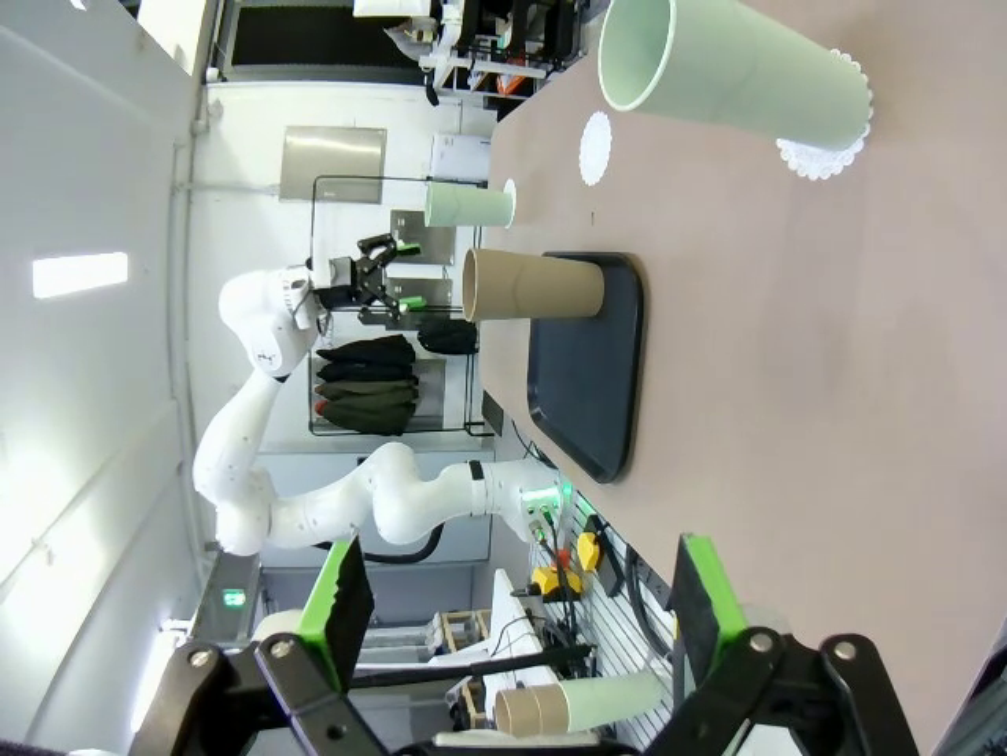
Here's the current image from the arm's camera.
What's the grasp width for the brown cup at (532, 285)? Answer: ~7.2 cm
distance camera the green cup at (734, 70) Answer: ~23.7 cm
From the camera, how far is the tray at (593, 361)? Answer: ~69.4 cm
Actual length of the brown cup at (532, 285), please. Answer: ~16.9 cm
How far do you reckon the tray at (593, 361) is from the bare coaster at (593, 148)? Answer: ~27.4 cm
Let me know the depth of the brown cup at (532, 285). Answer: ~62.9 cm
